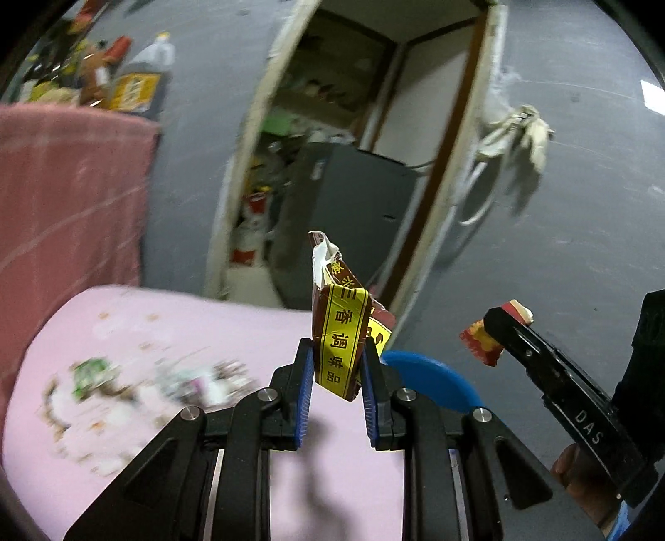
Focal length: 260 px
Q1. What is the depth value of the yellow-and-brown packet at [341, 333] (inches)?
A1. Approximately 4.3 inches.

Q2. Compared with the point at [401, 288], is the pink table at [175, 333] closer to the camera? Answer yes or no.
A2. yes

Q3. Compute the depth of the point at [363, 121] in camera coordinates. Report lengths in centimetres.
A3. It's about 172.9 centimetres away.

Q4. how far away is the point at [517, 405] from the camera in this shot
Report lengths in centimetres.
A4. Estimated at 58.0 centimetres.

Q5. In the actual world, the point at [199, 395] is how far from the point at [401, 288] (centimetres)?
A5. That's roughly 91.6 centimetres.

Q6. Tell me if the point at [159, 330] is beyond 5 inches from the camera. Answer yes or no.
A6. yes

